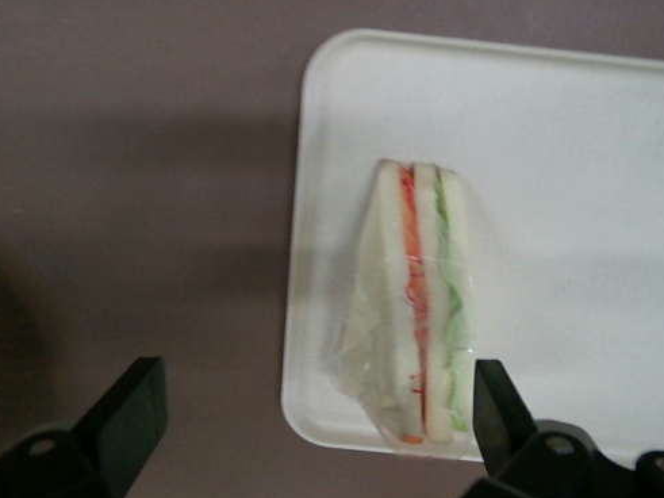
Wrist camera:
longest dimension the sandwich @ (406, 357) 149 mm
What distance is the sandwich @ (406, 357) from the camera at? 258 mm
